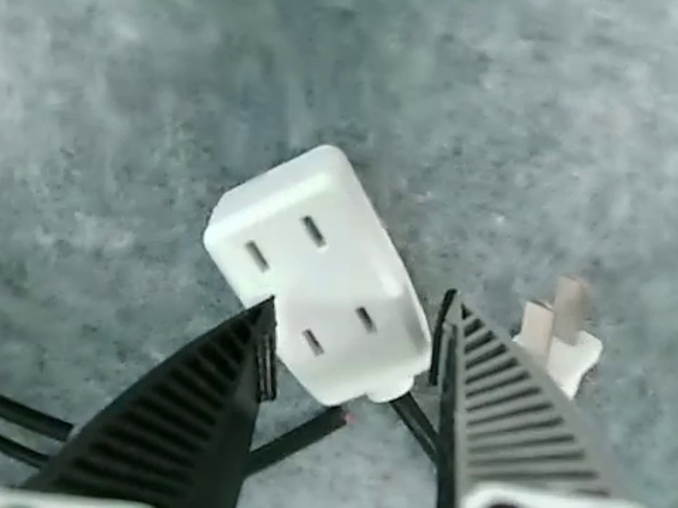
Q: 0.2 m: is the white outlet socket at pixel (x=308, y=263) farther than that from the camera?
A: No.
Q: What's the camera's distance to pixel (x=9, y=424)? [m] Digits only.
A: 0.162
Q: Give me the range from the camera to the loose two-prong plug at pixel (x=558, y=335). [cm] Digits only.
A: 14.6
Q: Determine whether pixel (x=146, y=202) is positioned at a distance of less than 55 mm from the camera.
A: No.
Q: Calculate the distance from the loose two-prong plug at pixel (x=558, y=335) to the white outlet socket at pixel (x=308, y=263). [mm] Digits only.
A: 62
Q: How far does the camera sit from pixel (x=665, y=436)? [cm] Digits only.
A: 15.6
